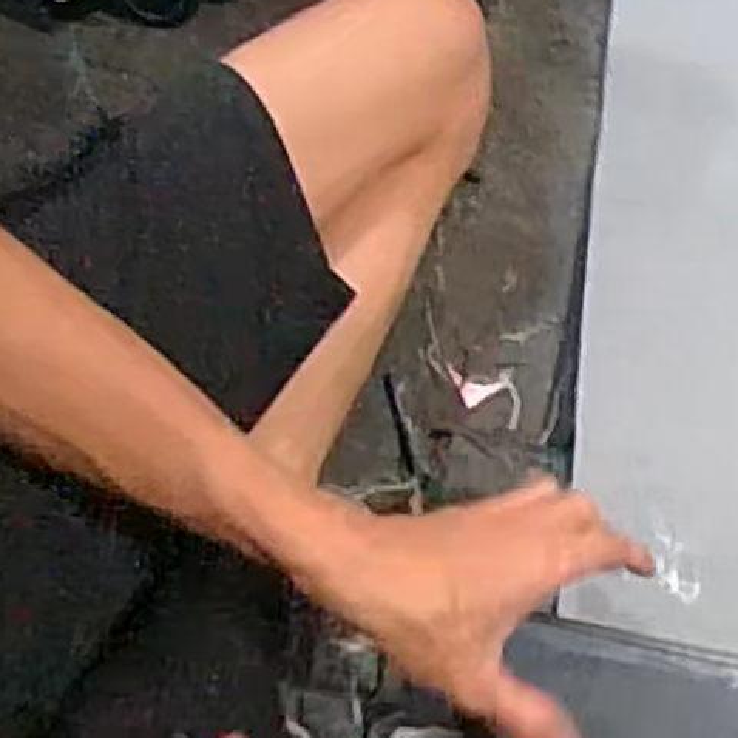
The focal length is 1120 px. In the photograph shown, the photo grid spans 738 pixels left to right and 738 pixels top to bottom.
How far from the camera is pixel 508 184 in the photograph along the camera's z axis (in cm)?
75.9

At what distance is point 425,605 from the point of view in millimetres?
512

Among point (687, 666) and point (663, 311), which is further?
point (663, 311)

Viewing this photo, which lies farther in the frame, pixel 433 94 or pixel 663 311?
pixel 663 311

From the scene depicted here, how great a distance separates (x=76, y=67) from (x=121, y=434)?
39.8 centimetres

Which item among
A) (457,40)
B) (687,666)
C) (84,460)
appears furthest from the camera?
(457,40)

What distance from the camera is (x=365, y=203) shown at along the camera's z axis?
647mm

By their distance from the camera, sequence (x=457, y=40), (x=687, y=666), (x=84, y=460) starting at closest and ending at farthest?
(x=84, y=460) < (x=687, y=666) < (x=457, y=40)

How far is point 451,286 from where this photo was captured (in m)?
0.740

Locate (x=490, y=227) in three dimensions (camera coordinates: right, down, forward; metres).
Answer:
(0.082, -0.095, 0.751)

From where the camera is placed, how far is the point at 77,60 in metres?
0.784

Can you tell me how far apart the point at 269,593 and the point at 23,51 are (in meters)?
0.408

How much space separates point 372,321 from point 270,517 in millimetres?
203

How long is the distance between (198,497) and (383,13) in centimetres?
30.7

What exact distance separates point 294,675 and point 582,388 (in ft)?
0.799

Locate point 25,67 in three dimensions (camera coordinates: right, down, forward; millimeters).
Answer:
(-237, -210, 790)

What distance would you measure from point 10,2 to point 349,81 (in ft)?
0.908

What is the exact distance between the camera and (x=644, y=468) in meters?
0.691

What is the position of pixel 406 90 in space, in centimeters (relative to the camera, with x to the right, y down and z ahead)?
(2.2, -16.3, 64.8)

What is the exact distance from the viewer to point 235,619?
26.25 inches

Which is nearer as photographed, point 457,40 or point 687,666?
point 687,666

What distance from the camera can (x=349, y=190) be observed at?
0.640m

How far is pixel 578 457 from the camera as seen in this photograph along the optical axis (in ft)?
2.284
